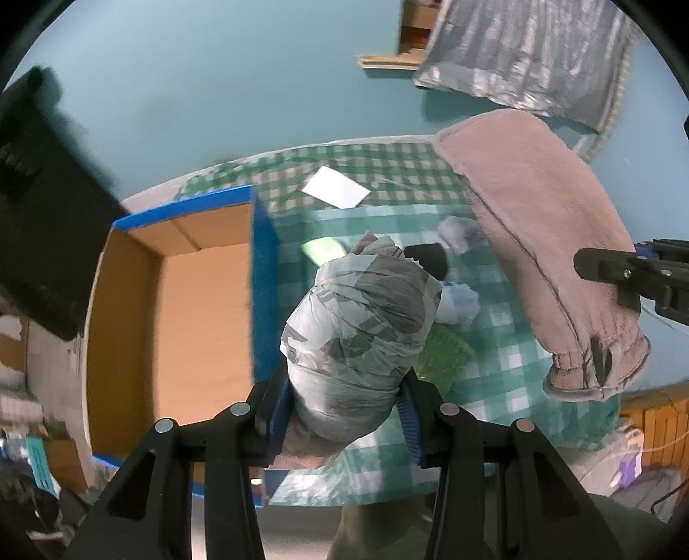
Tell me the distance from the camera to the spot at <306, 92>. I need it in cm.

60.2 cm

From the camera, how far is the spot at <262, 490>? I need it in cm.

15.2 cm

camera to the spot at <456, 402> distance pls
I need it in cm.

27.4 cm

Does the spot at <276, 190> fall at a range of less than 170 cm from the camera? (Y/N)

Y

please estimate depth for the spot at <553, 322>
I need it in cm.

12.7 cm

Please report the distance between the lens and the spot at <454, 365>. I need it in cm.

27.7 cm

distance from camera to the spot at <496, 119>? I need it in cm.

13.6 cm

